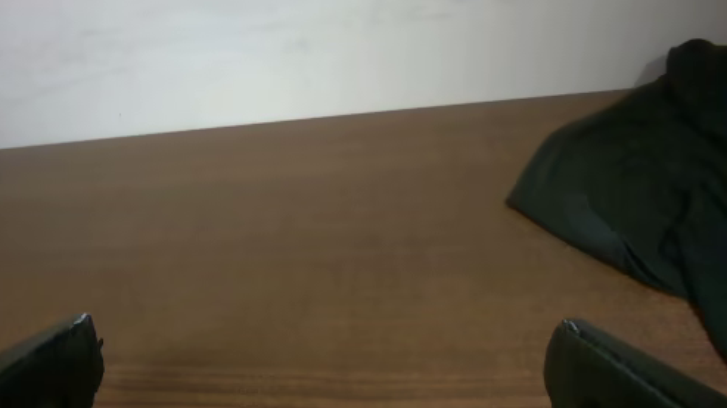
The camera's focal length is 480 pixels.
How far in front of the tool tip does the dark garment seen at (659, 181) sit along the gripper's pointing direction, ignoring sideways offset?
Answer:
28.8 cm.
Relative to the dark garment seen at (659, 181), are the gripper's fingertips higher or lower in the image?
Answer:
Lower.
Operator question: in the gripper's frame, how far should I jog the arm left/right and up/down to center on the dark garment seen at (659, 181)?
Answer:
Right by 28.1 cm; down by 10.8 cm.
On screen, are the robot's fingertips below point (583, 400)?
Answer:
No.
